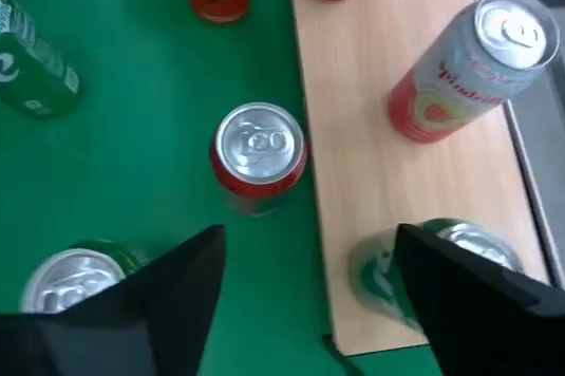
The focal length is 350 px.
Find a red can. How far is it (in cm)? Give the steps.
Position in the image: (258, 154)
Endpoints: (225, 188), (295, 118)
Size in the image = √((295 − 225)² + (188 − 118)²) = 99 px
Physical size ≈ 6.4 cm
Distance from the camera = focal length × physical size ÷ size in the image = 350 × 6.4 ÷ 99 = 22.6 cm
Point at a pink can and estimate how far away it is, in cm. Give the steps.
Position in the image: (463, 74)
Endpoints: (446, 27), (495, 106)
Size in the image = √((495 − 446)² + (106 − 27)²) = 93 px
Physical size ≈ 6.1 cm
Distance from the camera = focal length × physical size ÷ size in the image = 350 × 6.1 ÷ 93 = 23.0 cm
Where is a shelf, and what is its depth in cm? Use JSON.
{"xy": [415, 186], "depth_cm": 30.3}
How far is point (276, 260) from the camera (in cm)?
31.9
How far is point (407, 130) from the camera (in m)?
0.297
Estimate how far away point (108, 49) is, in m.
0.346
